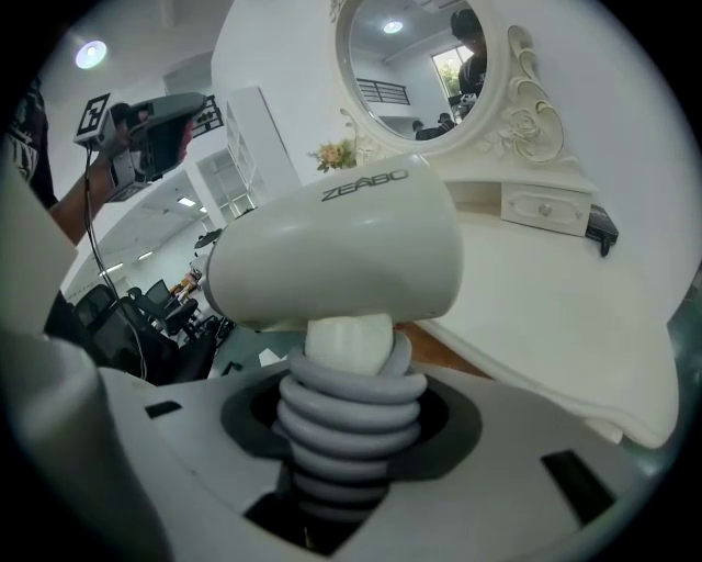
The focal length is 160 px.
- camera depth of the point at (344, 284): 7.0 centimetres.
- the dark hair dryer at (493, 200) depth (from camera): Can't see any dark hair dryer.
